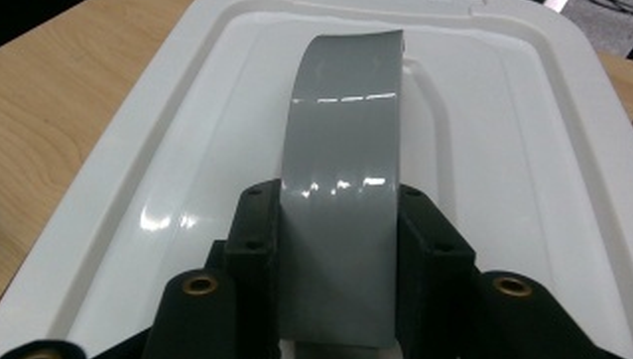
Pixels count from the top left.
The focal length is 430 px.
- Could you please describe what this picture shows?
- A black gripper is holding a shiny grey, curved object that looks like a roll of tape above a white plastic surface with a raised rim, which rests on a wood-look table.
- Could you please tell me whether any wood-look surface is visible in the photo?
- Yes, it is.
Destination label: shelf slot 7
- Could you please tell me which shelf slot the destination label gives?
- The destination label gives shelf slot 7.
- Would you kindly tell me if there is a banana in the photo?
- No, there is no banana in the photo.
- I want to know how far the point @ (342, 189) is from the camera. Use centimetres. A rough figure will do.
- That's 10 cm.
